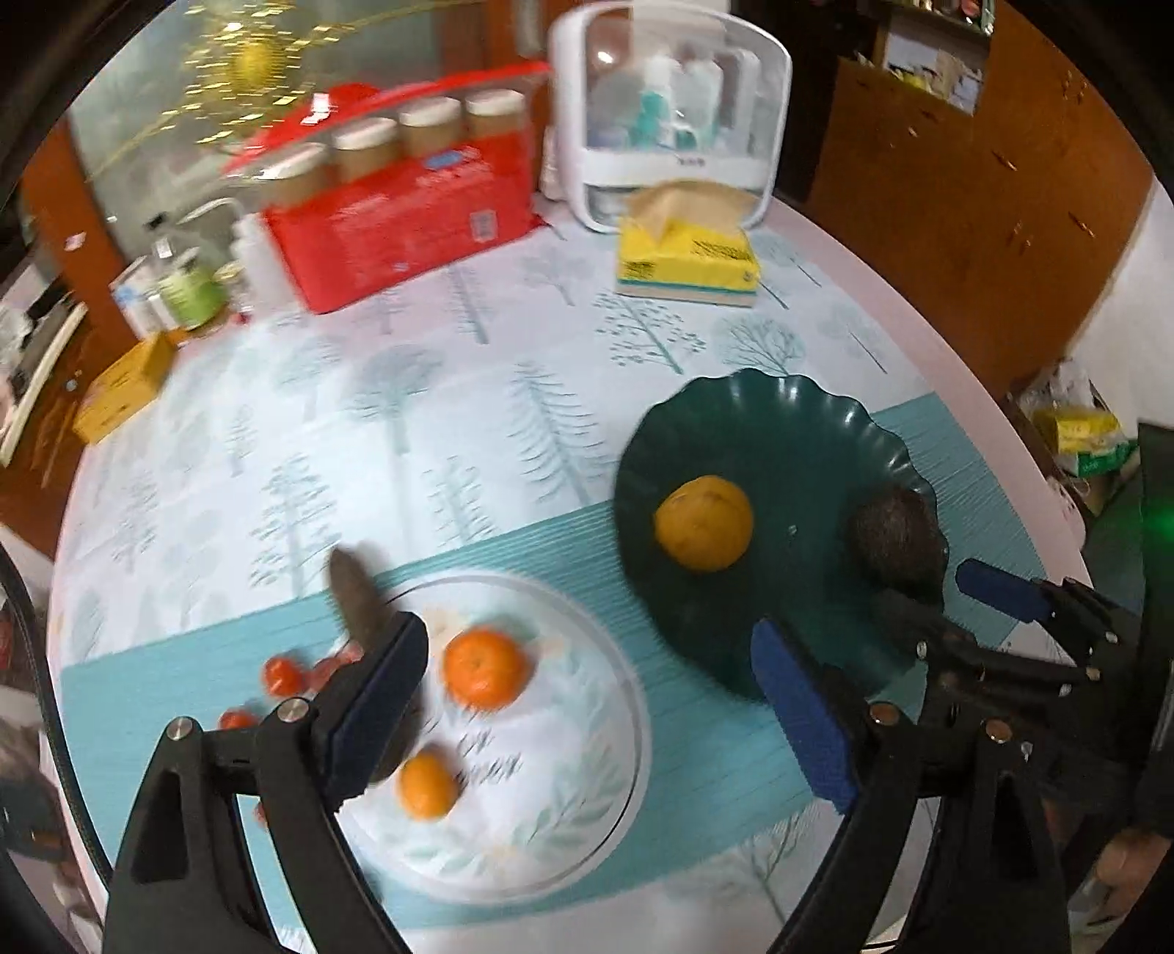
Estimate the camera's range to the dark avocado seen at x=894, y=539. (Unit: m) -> About 0.22 metres
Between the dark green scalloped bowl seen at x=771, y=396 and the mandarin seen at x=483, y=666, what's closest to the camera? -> The mandarin
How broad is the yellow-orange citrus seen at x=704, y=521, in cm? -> About 5 centimetres
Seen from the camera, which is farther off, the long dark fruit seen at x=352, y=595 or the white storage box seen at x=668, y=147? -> The white storage box
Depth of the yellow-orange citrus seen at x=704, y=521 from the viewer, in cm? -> About 23 centimetres
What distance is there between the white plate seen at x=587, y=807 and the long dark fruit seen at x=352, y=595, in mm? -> About 173 millimetres
